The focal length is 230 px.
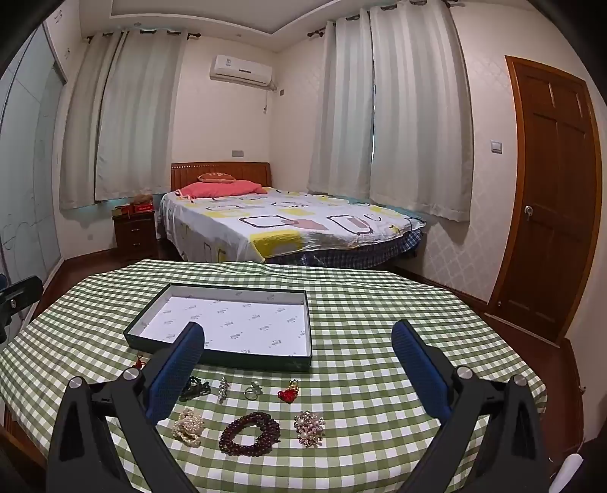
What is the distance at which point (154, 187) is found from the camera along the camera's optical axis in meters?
2.112

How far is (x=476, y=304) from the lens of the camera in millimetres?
1362

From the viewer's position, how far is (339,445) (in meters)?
0.207

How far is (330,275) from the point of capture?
0.727 metres

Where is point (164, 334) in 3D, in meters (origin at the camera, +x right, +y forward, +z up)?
(-0.250, 0.374, -0.141)

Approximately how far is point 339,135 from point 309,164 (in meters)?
0.619

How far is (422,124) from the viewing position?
1.341 m

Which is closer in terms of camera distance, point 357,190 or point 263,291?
point 263,291

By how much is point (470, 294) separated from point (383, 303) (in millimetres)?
1447

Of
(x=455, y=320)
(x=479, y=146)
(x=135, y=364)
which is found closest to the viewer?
(x=135, y=364)

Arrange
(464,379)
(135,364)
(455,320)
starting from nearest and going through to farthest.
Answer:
(464,379) → (135,364) → (455,320)

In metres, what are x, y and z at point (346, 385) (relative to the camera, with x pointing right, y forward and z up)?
(0.075, 0.304, -0.186)

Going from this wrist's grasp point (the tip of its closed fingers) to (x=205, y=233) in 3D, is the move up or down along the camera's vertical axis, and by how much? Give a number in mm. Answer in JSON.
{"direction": "up", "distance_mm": 167}

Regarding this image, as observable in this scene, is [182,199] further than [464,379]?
Yes

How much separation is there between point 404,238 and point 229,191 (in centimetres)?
171.9

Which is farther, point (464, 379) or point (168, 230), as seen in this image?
point (168, 230)

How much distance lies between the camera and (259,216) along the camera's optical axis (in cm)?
114.9

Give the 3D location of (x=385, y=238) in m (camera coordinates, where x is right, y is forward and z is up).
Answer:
(0.532, 1.303, 0.129)

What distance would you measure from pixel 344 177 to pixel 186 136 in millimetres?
1893

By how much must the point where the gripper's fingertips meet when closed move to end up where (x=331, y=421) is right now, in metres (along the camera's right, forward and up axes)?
(0.044, 0.113, -0.170)

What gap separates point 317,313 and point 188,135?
2.718 metres

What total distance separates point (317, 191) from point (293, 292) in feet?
6.696

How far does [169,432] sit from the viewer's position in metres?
0.195

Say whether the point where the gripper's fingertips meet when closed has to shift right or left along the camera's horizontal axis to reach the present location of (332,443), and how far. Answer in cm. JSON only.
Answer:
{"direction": "right", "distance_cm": 4.2}

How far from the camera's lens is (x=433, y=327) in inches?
17.06

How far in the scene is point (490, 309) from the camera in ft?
4.124

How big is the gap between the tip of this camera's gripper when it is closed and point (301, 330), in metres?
0.314
